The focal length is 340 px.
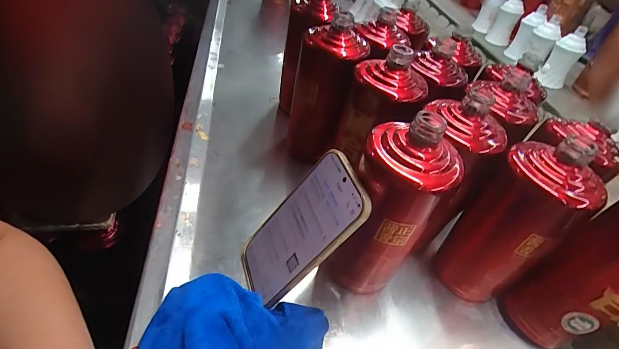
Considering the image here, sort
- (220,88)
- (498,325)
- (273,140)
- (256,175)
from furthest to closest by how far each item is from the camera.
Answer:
(220,88) → (273,140) → (256,175) → (498,325)

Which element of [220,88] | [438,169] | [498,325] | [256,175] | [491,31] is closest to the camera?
[438,169]

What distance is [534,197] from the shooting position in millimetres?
298

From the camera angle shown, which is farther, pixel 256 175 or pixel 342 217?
pixel 256 175

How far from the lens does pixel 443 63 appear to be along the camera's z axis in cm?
40.0

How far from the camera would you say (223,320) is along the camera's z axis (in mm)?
286

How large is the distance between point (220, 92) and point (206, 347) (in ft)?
3.071

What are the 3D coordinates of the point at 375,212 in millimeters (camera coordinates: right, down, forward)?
(58, 33, 303)

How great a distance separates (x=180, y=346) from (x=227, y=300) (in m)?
0.050

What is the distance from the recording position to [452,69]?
398 mm

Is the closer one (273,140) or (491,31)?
(273,140)

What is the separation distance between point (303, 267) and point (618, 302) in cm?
26.9

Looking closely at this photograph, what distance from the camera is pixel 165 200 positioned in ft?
1.311

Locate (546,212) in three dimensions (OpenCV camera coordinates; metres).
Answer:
(0.202, 0.032, 0.294)

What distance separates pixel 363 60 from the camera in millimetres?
398

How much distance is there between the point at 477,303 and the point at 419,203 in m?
0.191

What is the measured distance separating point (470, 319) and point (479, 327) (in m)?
0.010

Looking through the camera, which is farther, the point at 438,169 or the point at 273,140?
the point at 273,140

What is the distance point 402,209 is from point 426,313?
14.6 cm

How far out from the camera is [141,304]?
1.023 feet

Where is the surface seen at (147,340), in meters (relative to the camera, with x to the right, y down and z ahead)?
(-0.134, 0.136, 0.284)

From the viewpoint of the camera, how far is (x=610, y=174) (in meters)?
0.332

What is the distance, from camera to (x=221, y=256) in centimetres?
37.0
